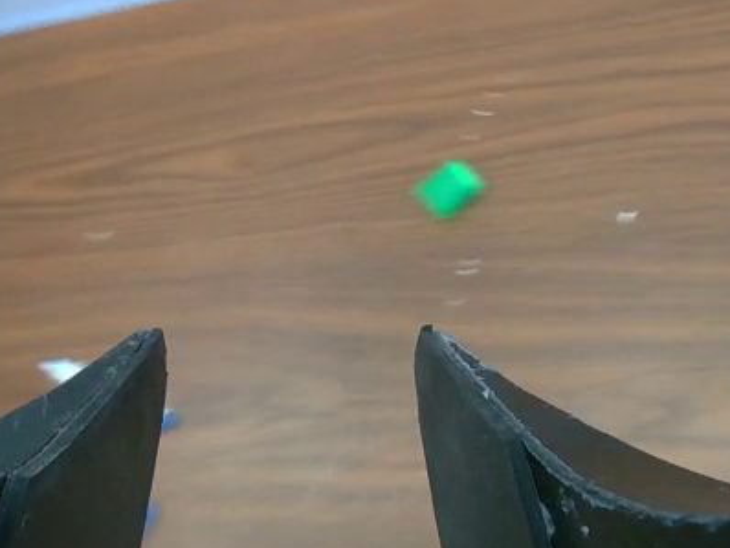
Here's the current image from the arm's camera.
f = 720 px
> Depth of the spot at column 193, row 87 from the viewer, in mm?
536 mm
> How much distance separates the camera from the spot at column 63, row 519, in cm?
8.2 cm
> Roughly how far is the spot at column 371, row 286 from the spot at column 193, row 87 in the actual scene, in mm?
218 mm
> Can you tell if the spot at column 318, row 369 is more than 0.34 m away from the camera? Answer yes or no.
yes
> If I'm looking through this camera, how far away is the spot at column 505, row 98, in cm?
46.8 cm
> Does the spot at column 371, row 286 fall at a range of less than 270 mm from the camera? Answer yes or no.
no
